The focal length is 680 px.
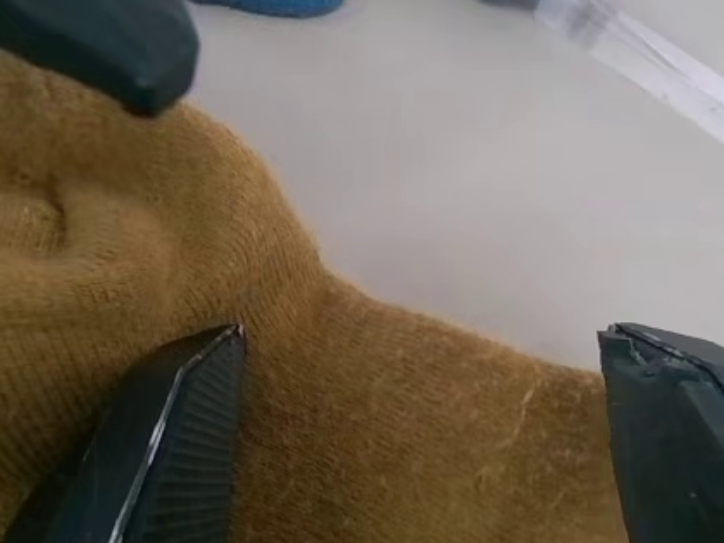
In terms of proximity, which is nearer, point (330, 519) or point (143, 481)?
point (143, 481)

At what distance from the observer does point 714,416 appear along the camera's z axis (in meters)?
0.068

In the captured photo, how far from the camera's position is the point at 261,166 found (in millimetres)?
107

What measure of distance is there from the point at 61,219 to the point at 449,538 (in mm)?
68

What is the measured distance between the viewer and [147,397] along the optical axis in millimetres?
71

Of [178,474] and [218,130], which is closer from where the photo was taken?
[178,474]

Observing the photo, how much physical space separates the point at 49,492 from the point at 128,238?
3.7 cm

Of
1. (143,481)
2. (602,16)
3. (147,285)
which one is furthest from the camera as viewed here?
(602,16)

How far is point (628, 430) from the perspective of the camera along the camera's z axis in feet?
0.286

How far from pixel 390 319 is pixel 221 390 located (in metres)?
0.034

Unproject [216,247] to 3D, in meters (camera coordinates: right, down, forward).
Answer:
(-0.021, -0.003, 0.097)

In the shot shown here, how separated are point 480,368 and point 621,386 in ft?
0.071

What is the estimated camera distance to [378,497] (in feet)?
0.303

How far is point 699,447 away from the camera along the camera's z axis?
68 mm

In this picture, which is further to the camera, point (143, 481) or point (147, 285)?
point (147, 285)

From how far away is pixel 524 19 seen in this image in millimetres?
263

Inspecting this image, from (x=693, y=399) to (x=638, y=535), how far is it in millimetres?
22

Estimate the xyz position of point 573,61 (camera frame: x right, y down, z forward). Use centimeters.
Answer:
(7.8, -7.8, 25.4)

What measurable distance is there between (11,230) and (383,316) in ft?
0.180

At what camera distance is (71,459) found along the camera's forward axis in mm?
64

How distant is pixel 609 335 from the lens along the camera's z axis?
0.315 ft

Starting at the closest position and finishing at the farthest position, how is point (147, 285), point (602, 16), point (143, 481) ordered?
point (143, 481) < point (147, 285) < point (602, 16)

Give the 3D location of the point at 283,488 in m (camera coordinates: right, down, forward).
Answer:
(-0.011, 0.030, 0.092)
